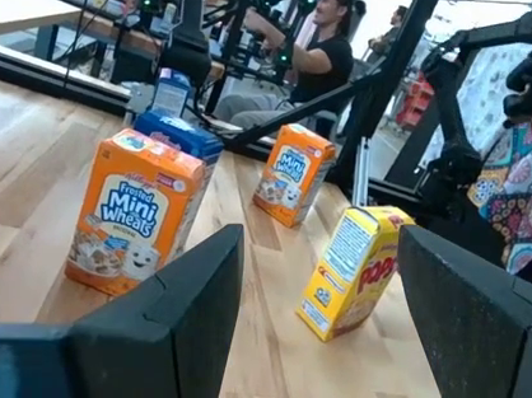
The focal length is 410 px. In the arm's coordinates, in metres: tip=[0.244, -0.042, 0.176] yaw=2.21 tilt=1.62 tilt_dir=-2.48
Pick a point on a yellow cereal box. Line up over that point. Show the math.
Yellow cereal box: pixel (355, 268)
Where the gripper would land: below the picture
Gap right in the picture ≈ 0.093 m
Gap up in the picture ≈ 0.219 m
Picture right, in the arm's axes = (cos(yaw), sin(yaw)) = (cos(2.21), sin(2.21)) = (-0.597, 0.803)
Picture up, in the arm's axes = (-sin(yaw), cos(yaw)) = (-0.803, -0.597)
Move = gap right · picture right + gap up · picture up = 0.093 · (-0.597, 0.803) + 0.219 · (-0.803, -0.597) = (-0.231, -0.056) m
Target = tip + move = (0.244, -0.042) + (-0.231, -0.056) = (0.013, -0.098) m
Length of the move = √((-0.231)² + (-0.056)²) = 0.238 m
Lined up before moving (within 0.02 m)? 0.238 ≥ 0.02, so no
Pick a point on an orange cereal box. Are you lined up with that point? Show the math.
Orange cereal box: pixel (302, 157)
Where the gripper would land: below the picture
Gap right in the picture ≈ 0.039 m
Gap up in the picture ≈ 0.440 m
Picture right, in the arm's axes = (cos(yaw), sin(yaw)) = (cos(2.21), sin(2.21)) = (-0.597, 0.803)
Picture up, in the arm's axes = (-sin(yaw), cos(yaw)) = (-0.803, -0.597)
Move = gap right · picture right + gap up · picture up = 0.039 · (-0.597, 0.803) + 0.440 · (-0.803, -0.597) = (-0.377, -0.231) m
Target = tip + move = (0.244, -0.042) + (-0.377, -0.231) = (-0.133, -0.273) m
Length of the move = √((-0.377)² + (-0.231)²) = 0.442 m
Lined up (within 0.02 m)? 0.442 ≥ 0.02, so no
